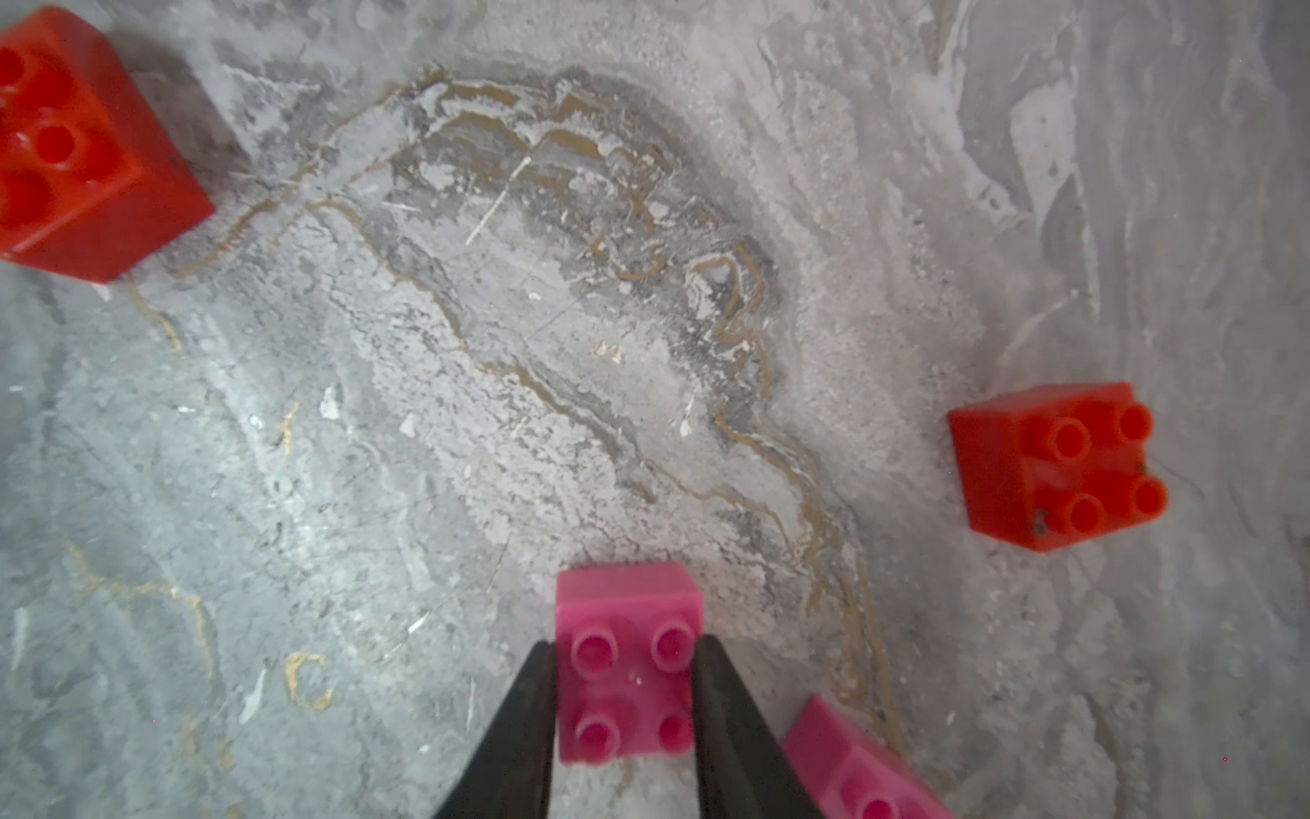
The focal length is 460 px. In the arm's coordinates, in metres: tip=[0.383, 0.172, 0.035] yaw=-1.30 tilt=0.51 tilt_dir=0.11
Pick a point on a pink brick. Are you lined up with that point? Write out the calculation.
Pink brick: pixel (627, 608)
Spot straight below the gripper: (632, 665)
Gap right in the image ≈ -0.002 m
Gap up in the image ≈ 0.012 m
Image right, in the arm's axes = (cos(yaw), sin(yaw)) = (cos(-1.30), sin(-1.30)) = (0.267, -0.964)
Image up, in the arm's axes = (-sin(yaw), cos(yaw)) = (0.964, 0.267)
Move = gap right * image right + gap up * image up = -0.002 * (0.267, -0.964) + 0.012 * (0.964, 0.267) = (0.011, 0.005) m
Target = tip + move = (0.383, 0.172) + (0.011, 0.005) = (0.394, 0.177) m
Length of the move = sqrt(0.011^2 + 0.005^2) = 0.012 m
Lined up (within 0.02 m)? 0.012 < 0.02, so yes
